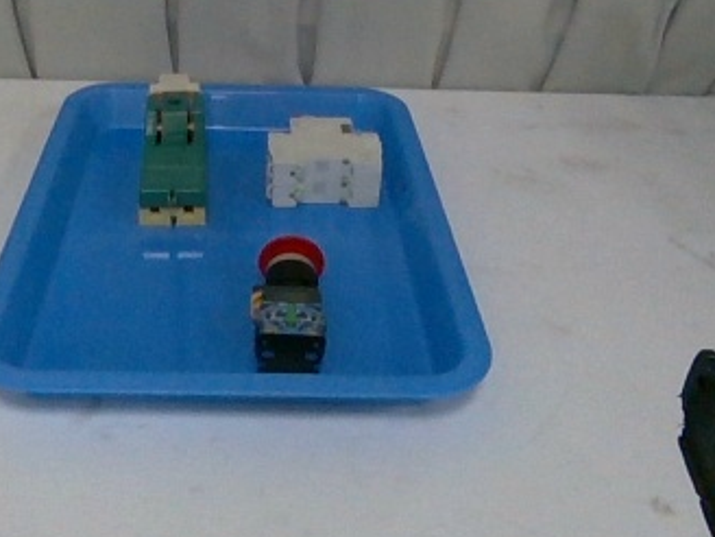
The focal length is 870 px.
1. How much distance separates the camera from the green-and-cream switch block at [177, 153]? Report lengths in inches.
The green-and-cream switch block at [177, 153] sits about 23.0 in away.
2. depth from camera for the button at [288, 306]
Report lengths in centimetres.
Close to 44.8 cm.
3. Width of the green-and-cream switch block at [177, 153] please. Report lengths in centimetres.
Close to 4.1 cm.
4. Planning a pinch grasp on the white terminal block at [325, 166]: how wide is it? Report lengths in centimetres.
Something like 7.3 cm.
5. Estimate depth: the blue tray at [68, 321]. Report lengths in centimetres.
48.4 cm, roughly.
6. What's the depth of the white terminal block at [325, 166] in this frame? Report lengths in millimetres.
The depth is 570 mm.
